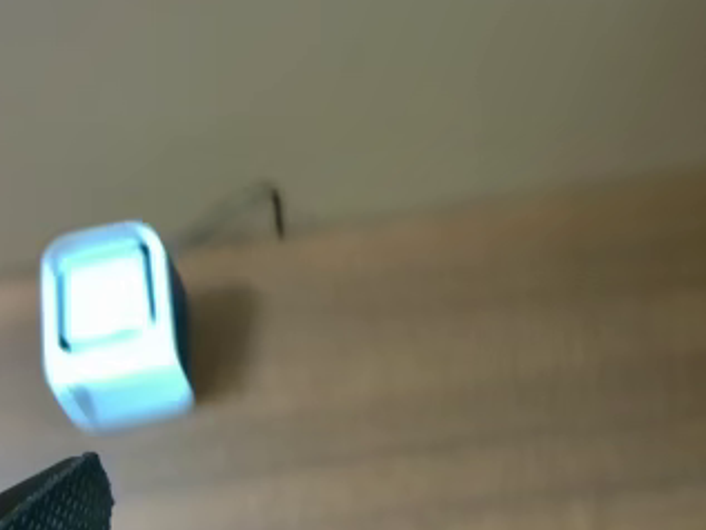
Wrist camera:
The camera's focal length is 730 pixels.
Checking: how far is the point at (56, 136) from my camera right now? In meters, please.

~0.596 meters

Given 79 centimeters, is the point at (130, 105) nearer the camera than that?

yes

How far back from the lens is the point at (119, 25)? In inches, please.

~20.7 inches

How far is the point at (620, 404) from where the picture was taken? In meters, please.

~0.500 meters

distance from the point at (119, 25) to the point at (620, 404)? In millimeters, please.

~444 millimeters

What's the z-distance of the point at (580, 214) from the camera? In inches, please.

~24.7 inches

